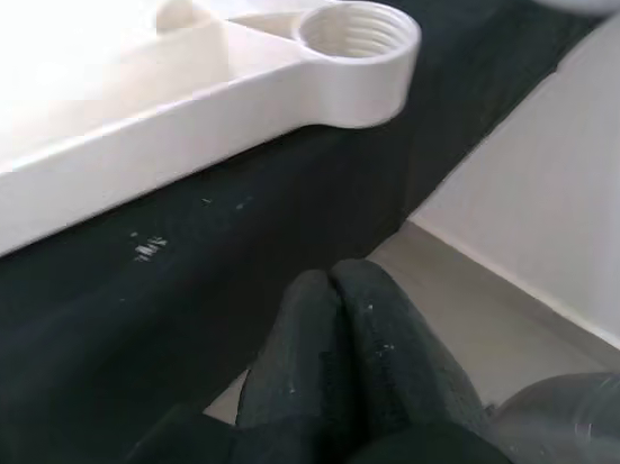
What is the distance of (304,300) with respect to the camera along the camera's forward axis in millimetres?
82

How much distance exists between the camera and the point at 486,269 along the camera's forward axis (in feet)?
3.049

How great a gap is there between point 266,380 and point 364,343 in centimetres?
1.6

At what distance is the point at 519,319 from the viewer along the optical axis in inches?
33.86

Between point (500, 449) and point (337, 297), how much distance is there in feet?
0.114

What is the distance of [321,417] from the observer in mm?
65

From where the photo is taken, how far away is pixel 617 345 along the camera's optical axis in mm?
842

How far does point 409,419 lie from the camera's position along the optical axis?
63 millimetres

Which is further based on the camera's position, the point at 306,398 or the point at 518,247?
the point at 518,247

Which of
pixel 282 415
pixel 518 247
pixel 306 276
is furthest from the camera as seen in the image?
pixel 518 247

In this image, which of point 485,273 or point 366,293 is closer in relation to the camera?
point 366,293

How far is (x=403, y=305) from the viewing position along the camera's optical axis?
80 mm

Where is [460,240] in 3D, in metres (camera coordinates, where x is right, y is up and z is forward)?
(0.314, -0.018, 0.952)

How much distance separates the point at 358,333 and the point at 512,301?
90.0 cm

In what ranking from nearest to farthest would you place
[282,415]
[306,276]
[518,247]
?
[282,415]
[306,276]
[518,247]

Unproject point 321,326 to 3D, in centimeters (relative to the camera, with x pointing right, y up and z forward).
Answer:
(0.2, -1.6, 7.6)

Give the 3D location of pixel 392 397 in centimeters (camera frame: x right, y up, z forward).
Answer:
(1.2, -2.4, 6.6)

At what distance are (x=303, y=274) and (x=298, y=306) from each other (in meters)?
0.013

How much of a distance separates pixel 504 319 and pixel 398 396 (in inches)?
34.63

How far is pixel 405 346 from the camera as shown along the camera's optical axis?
0.070 metres

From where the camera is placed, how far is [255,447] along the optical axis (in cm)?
6.2
